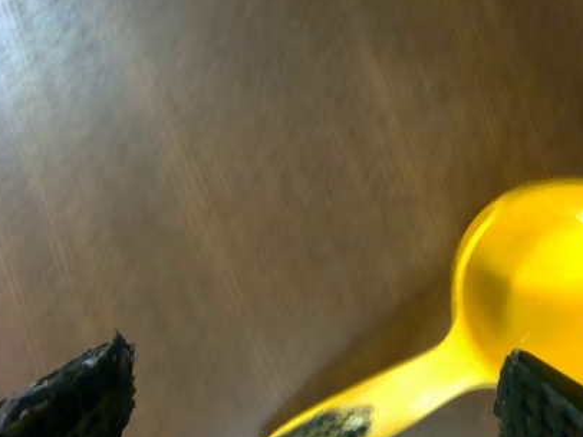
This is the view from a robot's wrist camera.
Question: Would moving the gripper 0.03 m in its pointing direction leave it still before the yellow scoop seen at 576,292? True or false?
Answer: True

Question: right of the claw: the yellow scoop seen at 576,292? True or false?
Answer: True

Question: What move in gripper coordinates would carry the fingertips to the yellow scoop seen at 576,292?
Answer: Right by 0.089 m / down by 0.026 m / forward by 0.062 m

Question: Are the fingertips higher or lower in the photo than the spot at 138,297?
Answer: Lower

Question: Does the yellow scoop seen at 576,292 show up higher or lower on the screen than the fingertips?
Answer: Higher

